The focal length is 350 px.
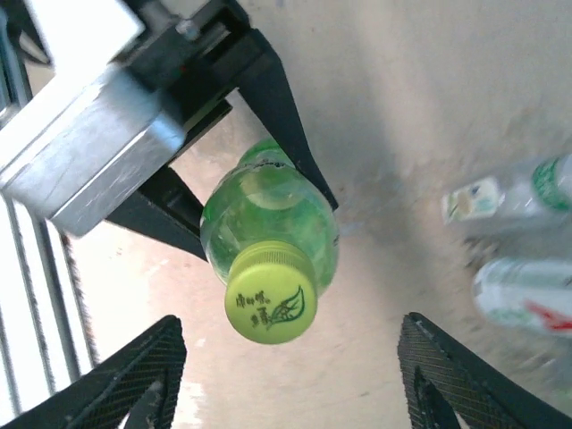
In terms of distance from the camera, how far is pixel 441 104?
0.39m

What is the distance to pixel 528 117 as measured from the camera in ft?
1.32

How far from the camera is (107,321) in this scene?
316mm

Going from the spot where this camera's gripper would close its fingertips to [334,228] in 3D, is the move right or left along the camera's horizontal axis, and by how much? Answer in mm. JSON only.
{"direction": "right", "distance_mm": 20}

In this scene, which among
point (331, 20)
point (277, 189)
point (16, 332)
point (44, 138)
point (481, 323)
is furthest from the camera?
point (331, 20)

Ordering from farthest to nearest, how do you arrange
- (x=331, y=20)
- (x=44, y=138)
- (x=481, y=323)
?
(x=331, y=20), (x=481, y=323), (x=44, y=138)

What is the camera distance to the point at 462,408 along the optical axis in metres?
0.06

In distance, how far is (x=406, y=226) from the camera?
364mm

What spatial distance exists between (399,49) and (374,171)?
0.483 feet

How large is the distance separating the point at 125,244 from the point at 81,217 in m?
0.26

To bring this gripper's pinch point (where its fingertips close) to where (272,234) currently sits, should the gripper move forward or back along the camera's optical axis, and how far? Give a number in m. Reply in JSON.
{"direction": "forward", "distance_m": 0.041}

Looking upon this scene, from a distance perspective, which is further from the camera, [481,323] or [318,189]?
[481,323]

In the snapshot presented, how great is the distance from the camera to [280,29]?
37.9cm

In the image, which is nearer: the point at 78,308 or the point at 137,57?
the point at 137,57

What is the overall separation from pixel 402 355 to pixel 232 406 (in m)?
0.28

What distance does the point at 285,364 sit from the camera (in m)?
0.33

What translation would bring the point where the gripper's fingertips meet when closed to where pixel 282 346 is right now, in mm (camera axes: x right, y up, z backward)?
(-5, -94, -236)

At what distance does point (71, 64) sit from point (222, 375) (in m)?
0.30

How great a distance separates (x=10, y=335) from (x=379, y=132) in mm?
400

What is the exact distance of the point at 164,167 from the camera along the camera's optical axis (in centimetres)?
19.7

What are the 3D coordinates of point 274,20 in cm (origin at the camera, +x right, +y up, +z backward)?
(-1.2, 21.0, -38.0)

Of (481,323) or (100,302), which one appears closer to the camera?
(100,302)

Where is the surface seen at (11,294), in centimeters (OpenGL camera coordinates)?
(-24.5, -7.3, -30.9)

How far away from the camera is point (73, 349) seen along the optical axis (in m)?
0.31

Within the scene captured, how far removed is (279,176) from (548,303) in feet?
0.84

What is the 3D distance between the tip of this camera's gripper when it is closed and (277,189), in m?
0.07

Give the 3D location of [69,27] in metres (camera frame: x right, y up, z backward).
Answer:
(-0.047, 0.040, -0.075)
